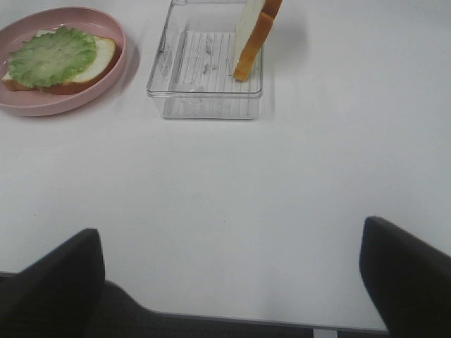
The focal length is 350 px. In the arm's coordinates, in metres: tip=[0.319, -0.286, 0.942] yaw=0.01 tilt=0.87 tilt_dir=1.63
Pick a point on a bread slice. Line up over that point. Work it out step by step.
Bread slice: pixel (254, 26)
Going straight down, the gripper lands at: (233, 310)
Error right in the picture ≈ 0.028 m
Error up in the picture ≈ 0.283 m
Picture right, in the arm's axes = (cos(yaw), sin(yaw)) = (cos(0.01), sin(0.01)) = (1.000, 0.010)
Picture up, in the arm's axes = (-sin(yaw), cos(yaw)) = (-0.010, 1.000)
Move = error right · picture right + error up · picture up = 0.028 · (1.000, 0.010) + 0.283 · (-0.010, 1.000) = (0.025, 0.283) m
Target = tip + move = (0.319, -0.286) + (0.025, 0.283) = (0.344, -0.003) m
Length of the move = √(0.025² + 0.283²) = 0.284 m
Lined up before moving (within 0.02 m)? 0.284 ≥ 0.02, so no
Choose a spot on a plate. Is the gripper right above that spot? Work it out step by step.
Plate: pixel (25, 103)
Going straight down, the gripper lands at: (233, 310)
Error right in the picture ≈ -0.259 m
Error up in the picture ≈ 0.245 m
Picture right, in the arm's axes = (cos(yaw), sin(yaw)) = (cos(0.01), sin(0.01)) = (1.000, 0.010)
Picture up, in the arm's axes = (-sin(yaw), cos(yaw)) = (-0.010, 1.000)
Move = error right · picture right + error up · picture up = -0.259 · (1.000, 0.010) + 0.245 · (-0.010, 1.000) = (-0.261, 0.242) m
Target = tip + move = (0.319, -0.286) + (-0.261, 0.242) = (0.058, -0.044) m
Length of the move = √((-0.261)² + 0.242²) = 0.356 m
Lined up (within 0.02 m)? 0.356 ≥ 0.02, so no
